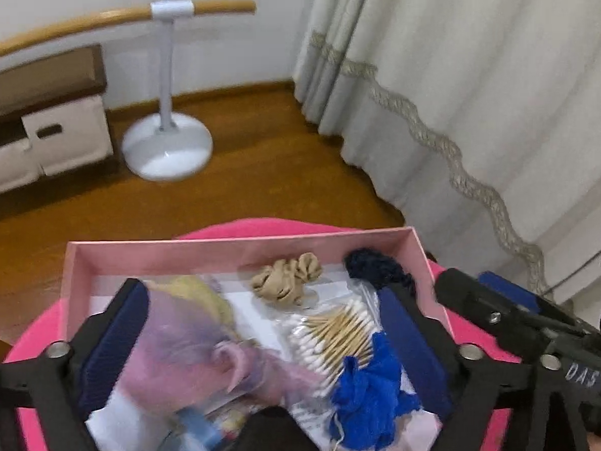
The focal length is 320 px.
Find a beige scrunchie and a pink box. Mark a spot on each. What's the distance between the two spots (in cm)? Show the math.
Beige scrunchie: at (285, 284), depth: about 29.1 cm
Pink box: at (210, 250), depth: about 30.1 cm
Offset in the image plane: about 7.7 cm
Depth offset = 30.1 - 29.1 = 1.0 cm
Straight-line distance = sqrt(offset in the image plane^2 + depth offset^2) = sqrt(7.7^2 + 1.0^2) = 7.8 cm
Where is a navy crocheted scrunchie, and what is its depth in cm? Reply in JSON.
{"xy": [376, 274], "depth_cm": 32.5}
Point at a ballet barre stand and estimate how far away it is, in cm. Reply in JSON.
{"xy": [167, 144], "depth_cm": 132.1}
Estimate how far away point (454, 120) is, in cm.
93.8
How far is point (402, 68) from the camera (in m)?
1.012
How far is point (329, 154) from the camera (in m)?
1.549
